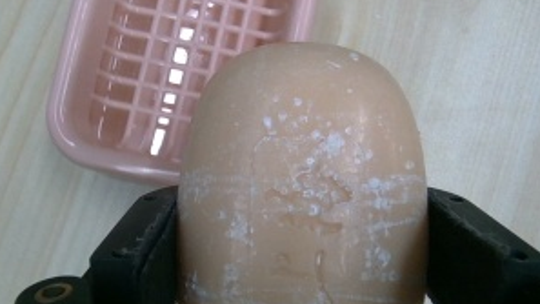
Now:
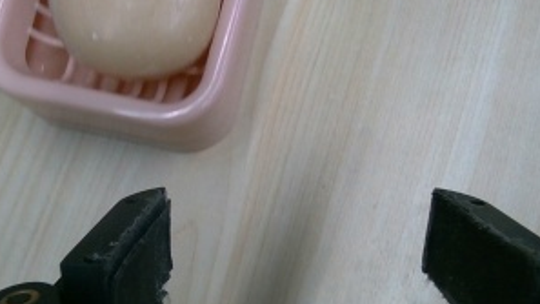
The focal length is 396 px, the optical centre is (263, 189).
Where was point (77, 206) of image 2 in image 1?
hidden
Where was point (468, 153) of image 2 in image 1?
[507, 202]
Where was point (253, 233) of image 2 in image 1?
hidden
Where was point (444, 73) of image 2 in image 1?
[486, 124]
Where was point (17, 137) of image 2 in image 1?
[81, 192]
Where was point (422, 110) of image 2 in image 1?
[464, 160]
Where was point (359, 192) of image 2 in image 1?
hidden
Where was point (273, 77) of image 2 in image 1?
hidden
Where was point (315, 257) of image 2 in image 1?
hidden
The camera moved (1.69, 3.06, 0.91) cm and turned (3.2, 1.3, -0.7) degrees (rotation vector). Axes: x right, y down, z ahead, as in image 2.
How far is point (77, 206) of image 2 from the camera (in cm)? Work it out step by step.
In image 1: hidden, so can't triangulate
Depth ≈ 15.4 cm
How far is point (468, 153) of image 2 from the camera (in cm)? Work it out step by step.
In image 1: (507, 202)
Lens distortion: small
Without the rotation = (507, 202) rotated by (-3.2, -1.3, 0.7) degrees = (495, 227)
Parallax in y = 227 − 153 = 74 px
Pixels from centre = 227 − 189 = 38 px
Depth = (focal length × move down − pixels from centre × move ahead) ÷ parallax = (396 × 3.06 − 38 × 0.91) ÷ 74 = (1211.76 − 34.58) ÷ 74 = 1177.18 ÷ 74 = 15.9 cm
